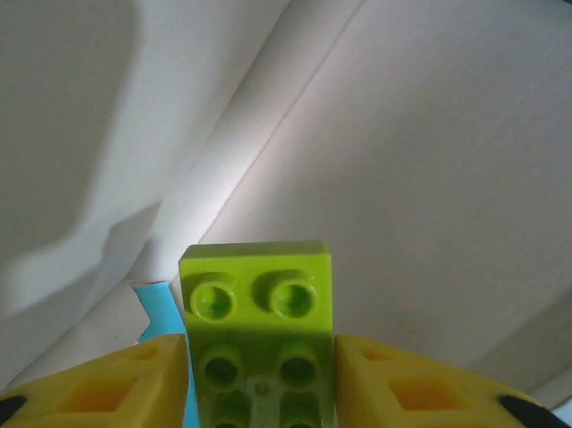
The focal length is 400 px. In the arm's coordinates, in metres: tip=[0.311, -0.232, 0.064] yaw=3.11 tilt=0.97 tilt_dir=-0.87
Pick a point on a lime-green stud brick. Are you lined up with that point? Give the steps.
Lime-green stud brick: at (256, 343)
Where the gripper would land if it went straight down: (258, 354)
Offset right in the picture ≈ 0.006 m
Offset up in the picture ≈ 0.004 m
Picture right, in the arm's axes = (cos(yaw), sin(yaw)) = (cos(3.11), sin(3.11)) = (-1.000, 0.032)
Picture up, in the arm's axes = (-sin(yaw), cos(yaw)) = (-0.032, -1.000)
Move = offset right × picture right + offset up × picture up = 0.006 × (-1.000, 0.032) + 0.004 × (-0.032, -1.000) = (-0.006, -0.004) m
Target = tip + move = (0.311, -0.232) + (-0.006, -0.004) = (0.305, -0.236) m
Distance to move = √((-0.006)² + (-0.004)²) = 0.007 m
Lined up (within 0.02 m)? 0.007 < 0.02, so yes
